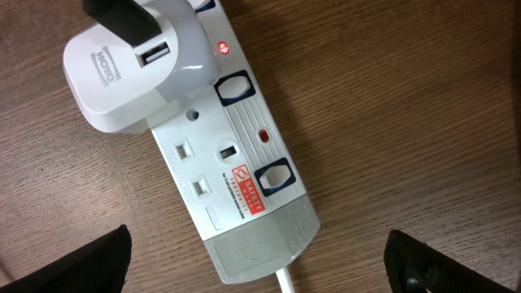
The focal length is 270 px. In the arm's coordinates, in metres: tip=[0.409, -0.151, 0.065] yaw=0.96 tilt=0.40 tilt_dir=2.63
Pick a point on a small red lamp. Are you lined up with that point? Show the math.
Small red lamp: at (221, 47)
Going straight down, the gripper lands at: (262, 206)
Offset right in the image ≈ -0.023 m
Offset up in the image ≈ 0.089 m
Image right, in the arm's axes = (cos(yaw), sin(yaw)) = (cos(0.96), sin(0.96)) = (0.574, 0.819)
Image up, in the arm's axes = (-sin(yaw), cos(yaw)) = (-0.819, 0.574)
Move = offset right × image right + offset up × image up = -0.023 × (0.574, 0.819) + 0.089 × (-0.819, 0.574) = (-0.086, 0.032) m
Goal = tip + move = (0.409, -0.151) + (-0.086, 0.032) = (0.323, -0.119) m
Length of the move = √((-0.086)² + 0.032²) = 0.092 m
Lined up (within 0.02 m)? 0.092 ≥ 0.02, so no
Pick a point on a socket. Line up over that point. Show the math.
Socket: at (237, 172)
Going straight down, the gripper lands at: (262, 206)
Offset right in the image ≈ -0.013 m
Offset up in the image ≈ 0.019 m
Image right, in the arm's axes = (cos(yaw), sin(yaw)) = (cos(0.96), sin(0.96)) = (0.574, 0.819)
Image up, in the arm's axes = (-sin(yaw), cos(yaw)) = (-0.819, 0.574)
Move = offset right × image right + offset up × image up = -0.013 × (0.574, 0.819) + 0.019 × (-0.819, 0.574) = (-0.023, 0.000) m
Goal = tip + move = (0.409, -0.151) + (-0.023, 0.000) = (0.386, -0.151) m
Length of the move = √((-0.023)² + 0.000²) = 0.023 m
Lined up before moving (within 0.02 m)? 0.023 ≥ 0.02, so no
